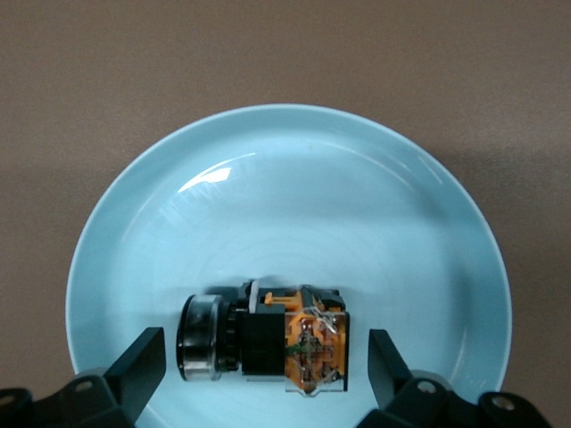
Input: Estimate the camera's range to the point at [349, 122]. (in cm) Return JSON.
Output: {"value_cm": 13.3}
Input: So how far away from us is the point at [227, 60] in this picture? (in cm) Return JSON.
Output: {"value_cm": 14.9}
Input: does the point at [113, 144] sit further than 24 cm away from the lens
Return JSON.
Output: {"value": false}
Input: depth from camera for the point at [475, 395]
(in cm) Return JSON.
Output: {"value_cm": 14.6}
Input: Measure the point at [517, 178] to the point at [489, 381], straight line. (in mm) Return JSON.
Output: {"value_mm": 87}
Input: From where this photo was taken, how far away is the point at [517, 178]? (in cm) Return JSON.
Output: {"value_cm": 15.1}
